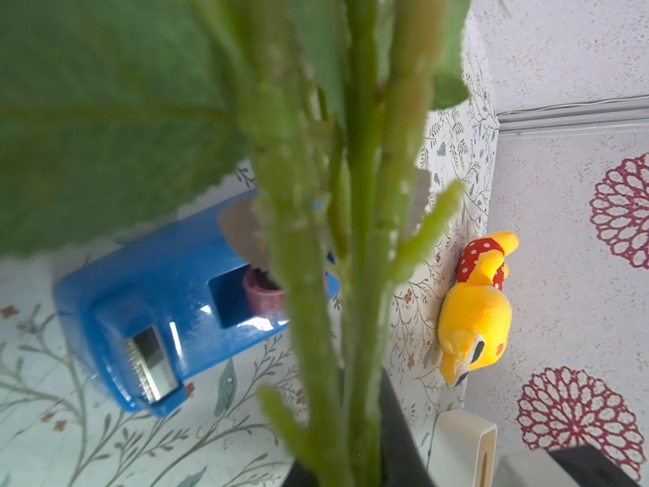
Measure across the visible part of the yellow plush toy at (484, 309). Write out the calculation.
Actual size: about 8.0 cm
Endpoints: (443, 304), (511, 313)
Size in the image = sqrt((511 - 443)^2 + (313 - 304)^2) = 69 px
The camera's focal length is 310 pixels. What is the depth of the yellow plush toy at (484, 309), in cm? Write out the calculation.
Distance = focal length * actual size / size in the image = 310 * 8.0 / 69 = 35.9 cm
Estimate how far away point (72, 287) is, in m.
0.105
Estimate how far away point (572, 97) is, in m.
0.580
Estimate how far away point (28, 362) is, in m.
0.105
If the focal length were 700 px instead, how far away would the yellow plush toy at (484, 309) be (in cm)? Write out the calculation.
Distance = focal length * actual size / size in the image = 700 * 8.0 / 69 = 81.2 cm
